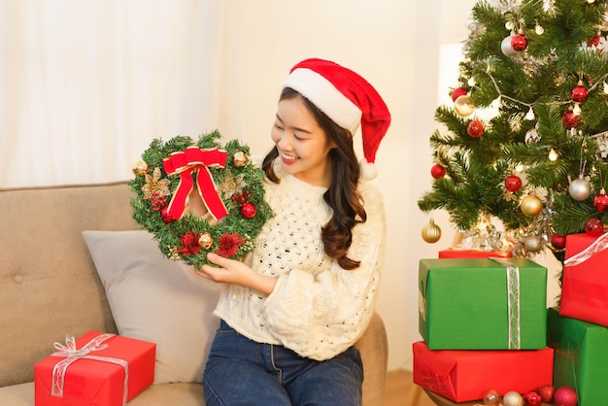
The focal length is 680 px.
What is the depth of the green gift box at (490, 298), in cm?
166.5
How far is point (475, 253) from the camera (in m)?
1.912
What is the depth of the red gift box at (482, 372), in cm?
168.3
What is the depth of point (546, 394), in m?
1.679
